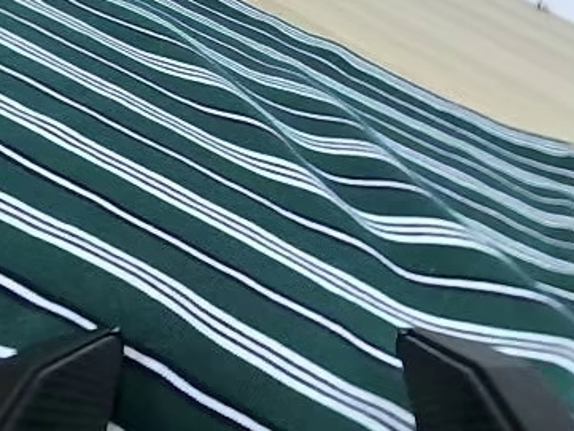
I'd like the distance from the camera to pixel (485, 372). 6.9 cm.
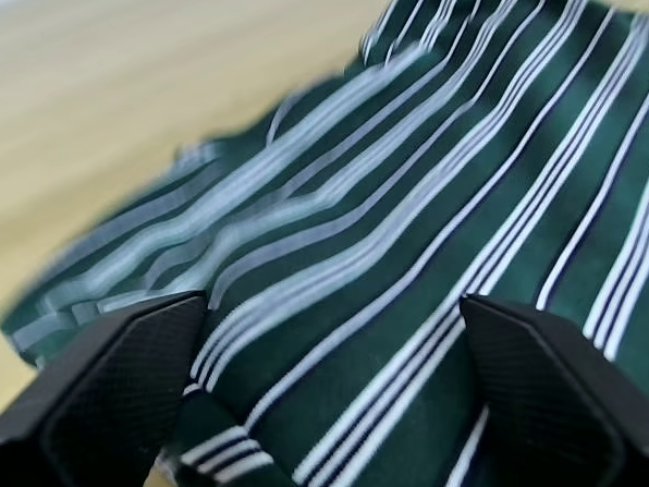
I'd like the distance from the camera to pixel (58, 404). 4.7 cm.
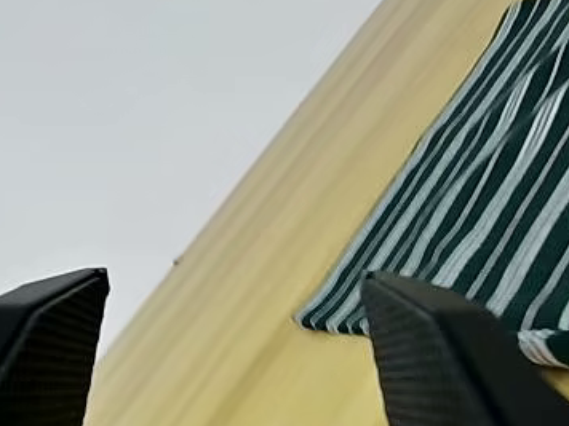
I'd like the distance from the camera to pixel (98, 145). 67.3 cm.
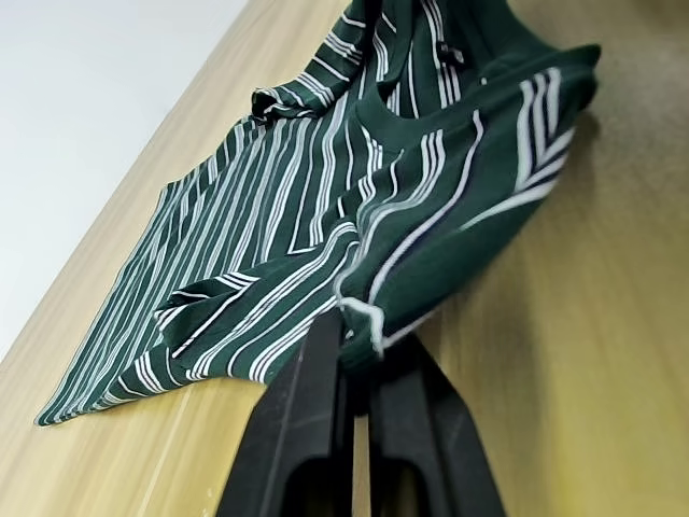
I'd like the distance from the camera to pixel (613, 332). 9.7 cm.
